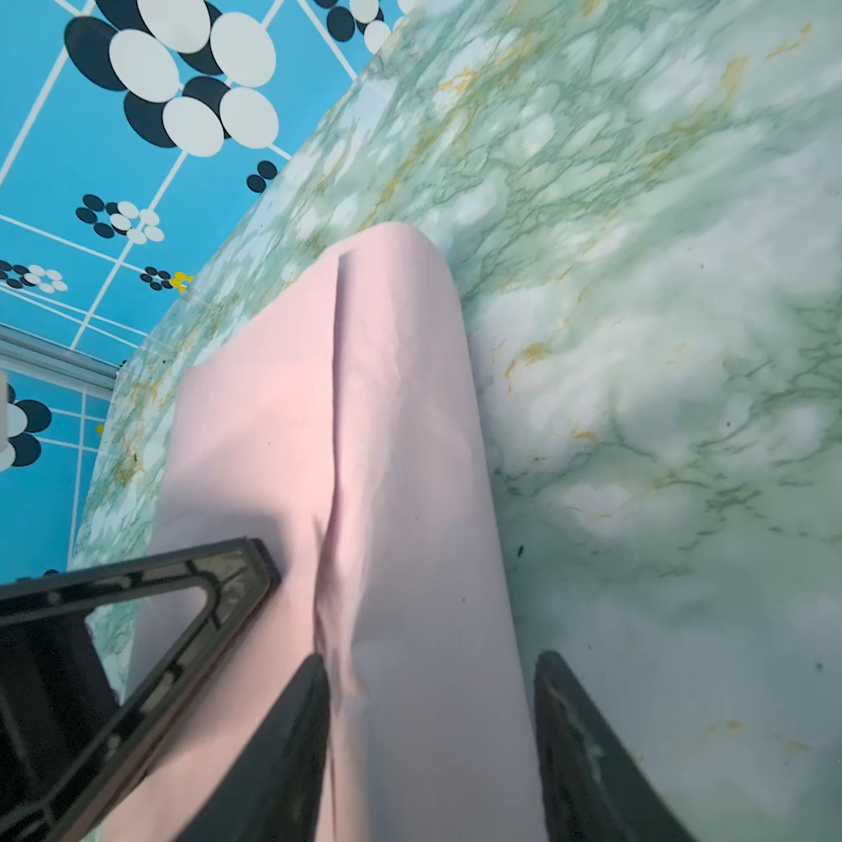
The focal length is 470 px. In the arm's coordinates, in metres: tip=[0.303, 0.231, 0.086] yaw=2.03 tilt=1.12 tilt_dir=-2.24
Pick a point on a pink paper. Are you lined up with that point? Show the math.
Pink paper: at (328, 448)
Where the gripper would land if it went straight down: (587, 674)
Offset right in the picture ≈ -0.030 m
Offset up in the picture ≈ 0.054 m
Picture right, in the arm's axes = (cos(yaw), sin(yaw)) = (cos(2.03), sin(2.03)) = (-0.443, 0.896)
Picture up, in the arm's axes = (-sin(yaw), cos(yaw)) = (-0.896, -0.443)
Move = offset right × picture right + offset up × picture up = -0.030 × (-0.443, 0.896) + 0.054 × (-0.896, -0.443) = (-0.035, -0.051) m
Goal = tip + move = (0.303, 0.231) + (-0.035, -0.051) = (0.268, 0.180) m
Distance to move = √((-0.035)² + (-0.051)²) = 0.062 m
Lined up (within 0.02 m)? 0.062 ≥ 0.02, so no
